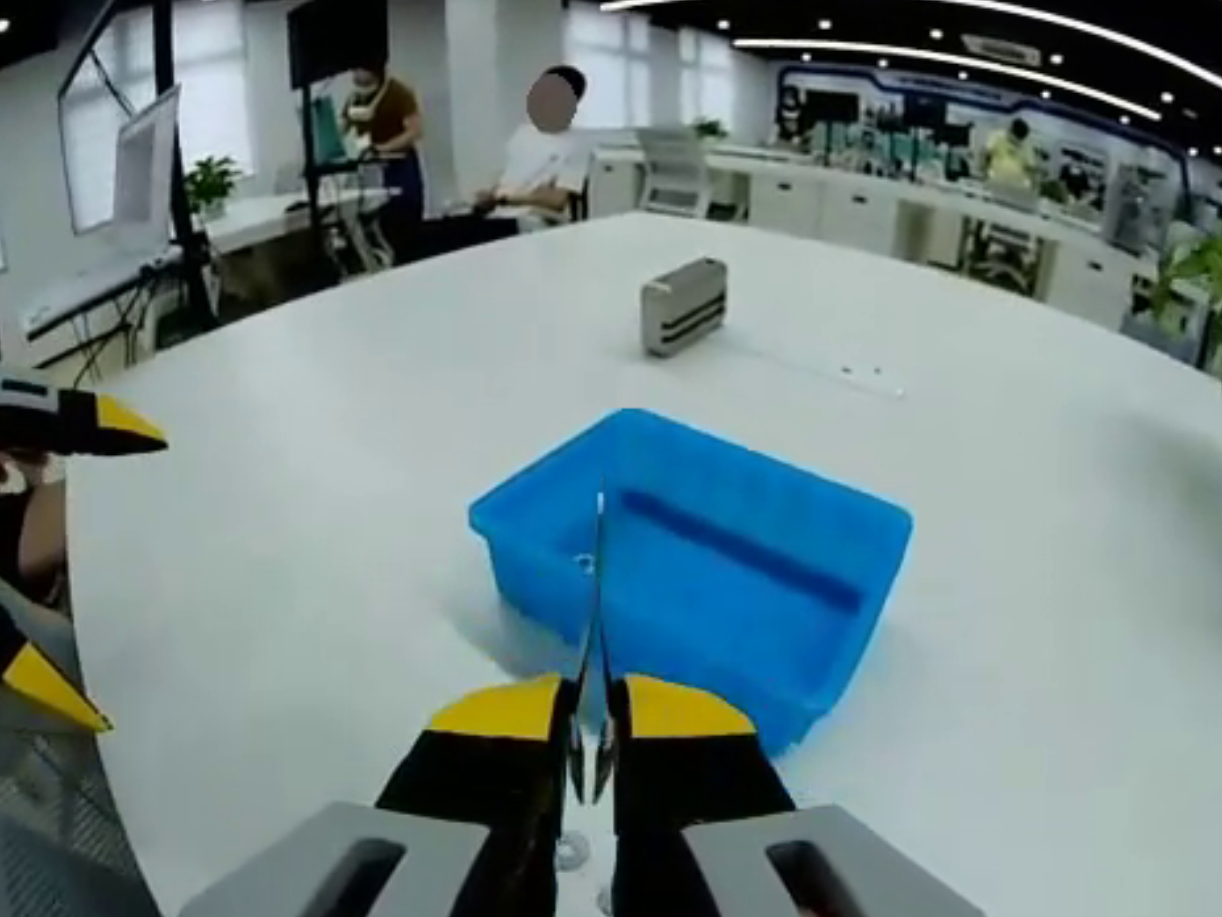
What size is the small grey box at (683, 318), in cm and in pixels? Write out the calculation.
Actual size ~ 7.6 cm
Edge pixels: (683, 267), (683, 349)
Size in pixels = 349 - 267 = 82 px
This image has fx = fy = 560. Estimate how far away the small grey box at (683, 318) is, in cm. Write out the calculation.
Depth = focal length * actual size / size in pixels = 560 * 7.6 / 82 = 51.9 cm
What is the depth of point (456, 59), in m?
3.128
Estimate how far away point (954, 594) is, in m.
0.240
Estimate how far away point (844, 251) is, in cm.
88.4
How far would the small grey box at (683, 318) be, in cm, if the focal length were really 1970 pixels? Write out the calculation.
Depth = focal length * actual size / size in pixels = 1970 * 7.6 / 82 = 182.6 cm
